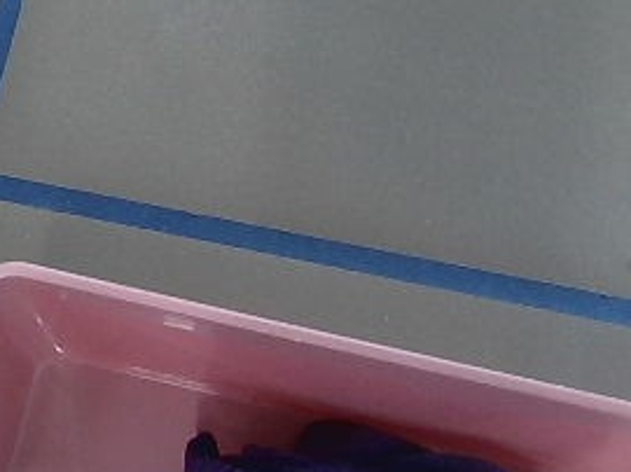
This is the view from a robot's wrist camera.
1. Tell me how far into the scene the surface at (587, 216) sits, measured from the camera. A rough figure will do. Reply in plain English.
Close to 17 inches.
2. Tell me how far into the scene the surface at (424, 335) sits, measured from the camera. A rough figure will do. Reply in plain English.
Close to 16 inches.
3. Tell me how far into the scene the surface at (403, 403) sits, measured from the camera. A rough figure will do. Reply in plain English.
Close to 14 inches.
